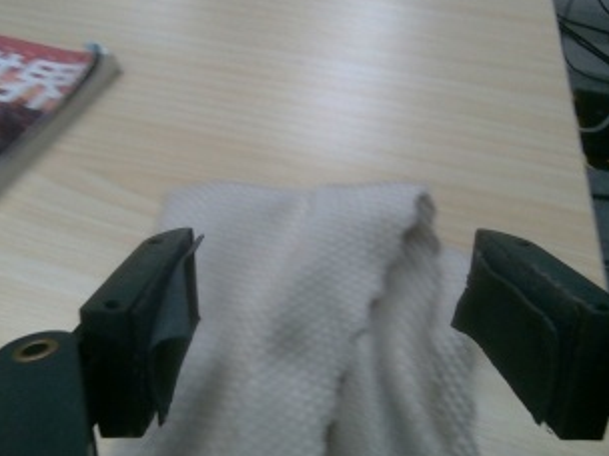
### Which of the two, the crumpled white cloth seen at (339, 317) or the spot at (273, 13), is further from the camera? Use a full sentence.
Comparing the spot at (273, 13) and the crumpled white cloth seen at (339, 317), the more distant object is the spot at (273, 13).

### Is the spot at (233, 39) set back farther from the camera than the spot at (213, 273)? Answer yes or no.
Yes.

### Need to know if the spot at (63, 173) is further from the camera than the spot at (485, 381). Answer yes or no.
Yes.

